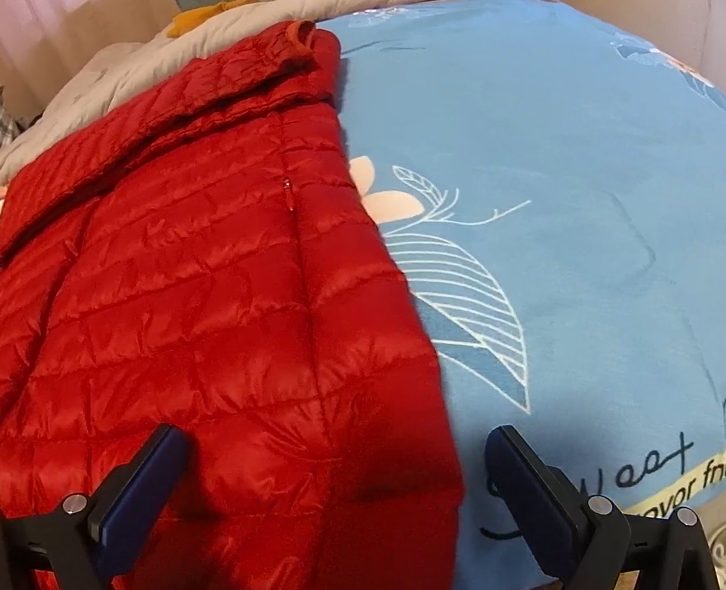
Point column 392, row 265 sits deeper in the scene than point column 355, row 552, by 0.060m.
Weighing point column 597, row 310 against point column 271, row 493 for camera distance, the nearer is point column 271, row 493.
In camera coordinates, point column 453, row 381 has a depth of 0.120m.
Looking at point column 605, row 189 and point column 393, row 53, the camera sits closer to point column 605, row 189.
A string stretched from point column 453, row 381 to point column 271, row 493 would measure 0.070m.
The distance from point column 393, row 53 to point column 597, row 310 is 0.343m.
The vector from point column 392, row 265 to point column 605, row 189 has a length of 0.128m.
